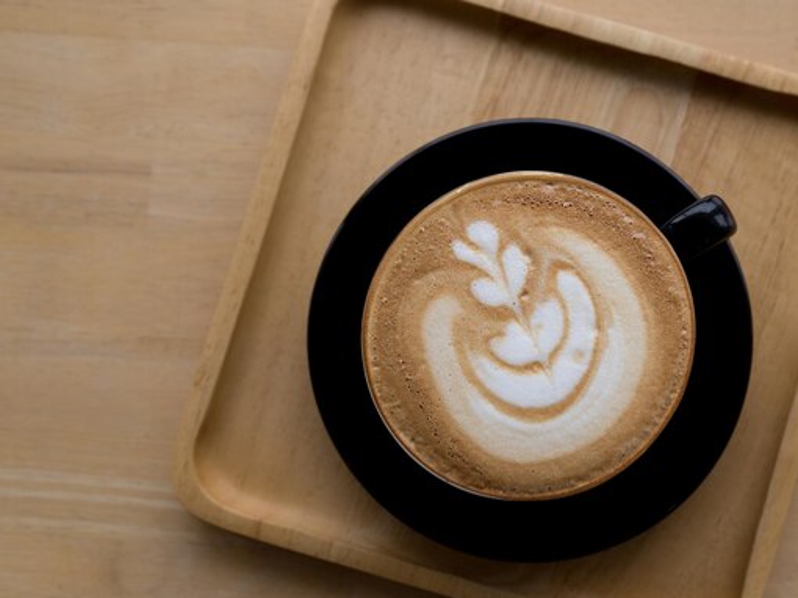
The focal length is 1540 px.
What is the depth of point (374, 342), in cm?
49.8
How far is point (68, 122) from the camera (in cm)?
56.7
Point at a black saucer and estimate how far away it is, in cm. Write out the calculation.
Pixel: (524, 517)
Opposite edges: (381, 179), (665, 514)
Apparent span = sqrt((665 - 381)**2 + (514 - 179)**2) = 439 px
Actual span ~ 15.0 cm
Depth = focal length * actual span / apparent span = 1540 * 15.0 / 439 = 52.6 cm
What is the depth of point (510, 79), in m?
0.544
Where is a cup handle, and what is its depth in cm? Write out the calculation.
Pixel: (700, 227)
Opposite edges: (672, 244), (728, 210)
Apparent span = sqrt((728 - 672)**2 + (244 - 210)**2) = 66 px
Actual span ~ 2.1 cm
Depth = focal length * actual span / apparent span = 1540 * 2.1 / 66 = 49.0 cm
